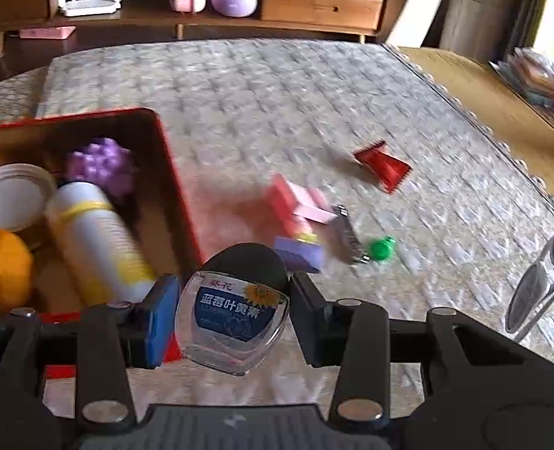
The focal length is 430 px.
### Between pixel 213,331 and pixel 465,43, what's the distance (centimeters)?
~203.1 centimeters

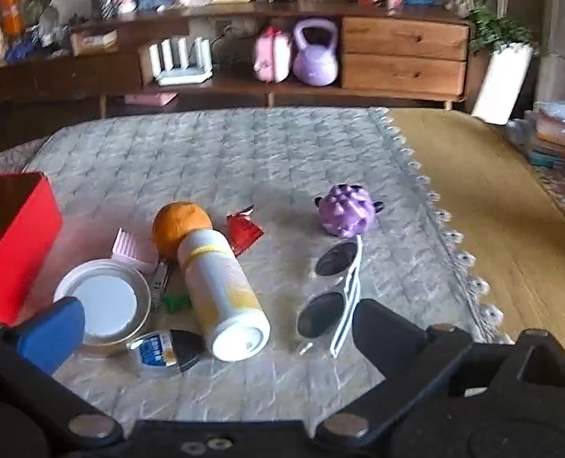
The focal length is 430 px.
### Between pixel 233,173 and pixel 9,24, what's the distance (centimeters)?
~216.9 centimeters

